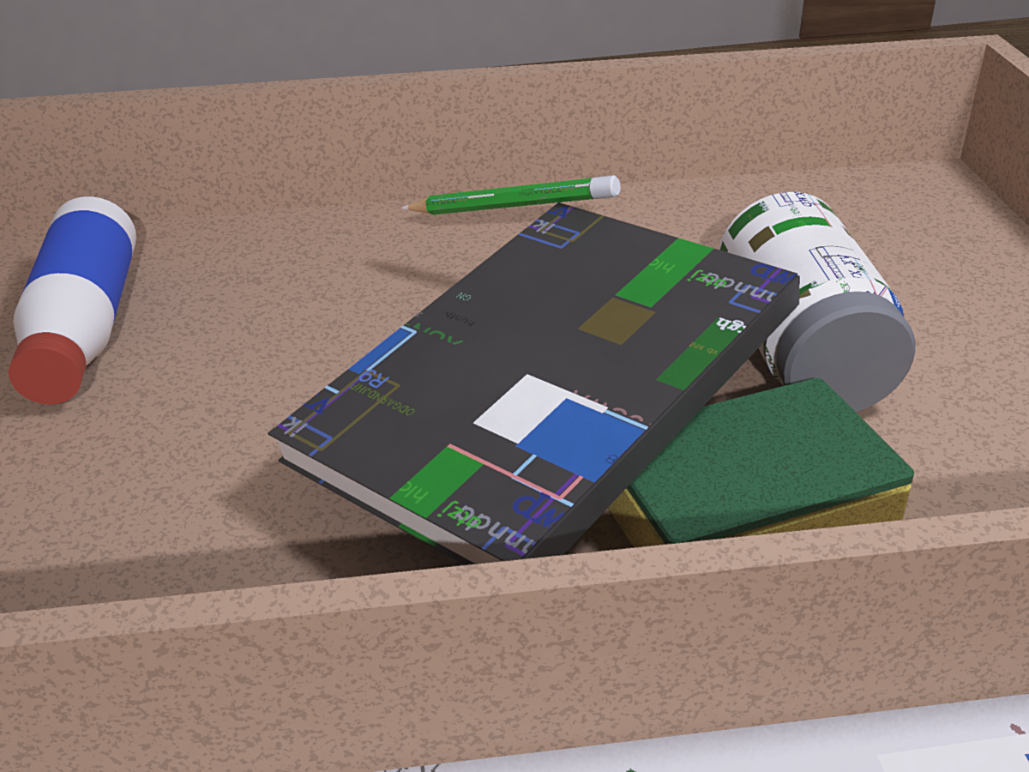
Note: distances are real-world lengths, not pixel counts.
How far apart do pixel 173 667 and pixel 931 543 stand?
8.81 inches

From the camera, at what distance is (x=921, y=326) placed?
563 mm

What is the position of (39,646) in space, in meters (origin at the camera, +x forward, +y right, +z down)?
(0.318, -0.131, 0.072)

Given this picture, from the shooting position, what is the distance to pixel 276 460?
1.609 ft

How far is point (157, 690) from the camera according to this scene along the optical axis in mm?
334

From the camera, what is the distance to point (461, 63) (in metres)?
2.885

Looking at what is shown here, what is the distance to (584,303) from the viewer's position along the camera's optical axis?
19.00 inches

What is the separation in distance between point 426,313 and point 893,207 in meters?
0.313

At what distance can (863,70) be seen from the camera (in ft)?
2.192

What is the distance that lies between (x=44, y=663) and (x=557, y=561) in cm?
14.7

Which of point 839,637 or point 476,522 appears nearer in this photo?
point 839,637

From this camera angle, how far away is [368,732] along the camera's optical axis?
35.8 cm

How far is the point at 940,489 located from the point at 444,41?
2.559 m

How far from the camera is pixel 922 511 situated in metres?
0.458

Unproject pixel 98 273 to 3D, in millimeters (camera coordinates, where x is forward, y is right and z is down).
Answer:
(549, -198, -54)

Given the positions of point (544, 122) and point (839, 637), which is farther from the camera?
point (544, 122)
